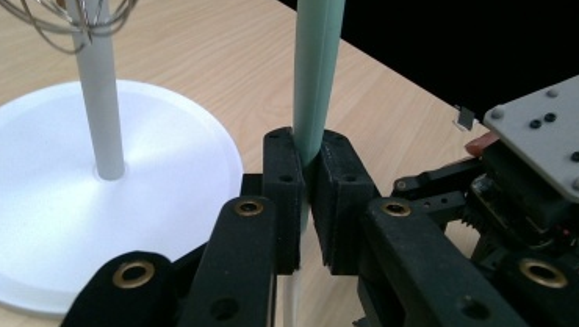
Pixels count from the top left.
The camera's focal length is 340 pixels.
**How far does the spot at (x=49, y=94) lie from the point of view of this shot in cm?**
28.3

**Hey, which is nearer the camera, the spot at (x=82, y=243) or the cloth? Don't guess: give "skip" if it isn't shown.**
skip

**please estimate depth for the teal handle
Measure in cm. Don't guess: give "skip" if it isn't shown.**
8.2

